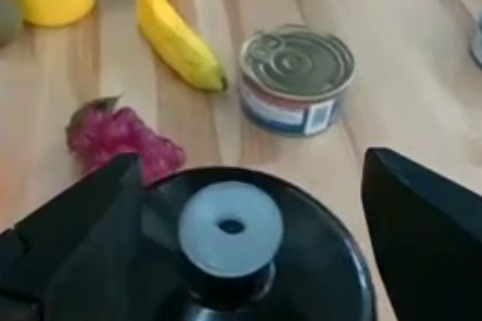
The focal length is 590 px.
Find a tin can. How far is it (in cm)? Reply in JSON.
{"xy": [294, 58], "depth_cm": 44.0}
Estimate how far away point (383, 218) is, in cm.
10.1
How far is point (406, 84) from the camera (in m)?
0.486
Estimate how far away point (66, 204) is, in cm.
8.3
